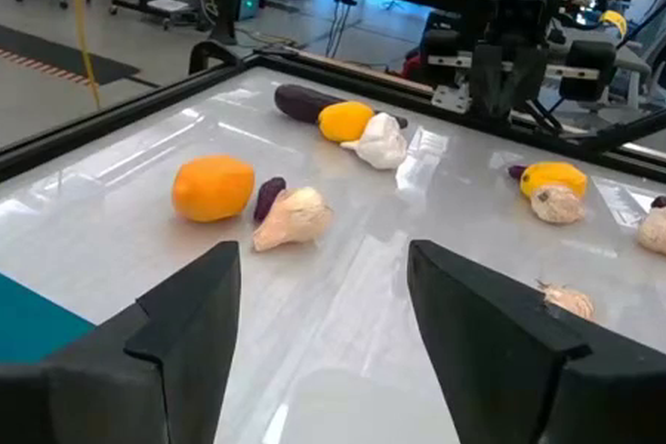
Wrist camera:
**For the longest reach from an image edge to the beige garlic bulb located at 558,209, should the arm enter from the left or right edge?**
Left

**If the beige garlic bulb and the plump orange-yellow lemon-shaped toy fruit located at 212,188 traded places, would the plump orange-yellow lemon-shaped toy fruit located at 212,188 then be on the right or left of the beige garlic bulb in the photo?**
Right

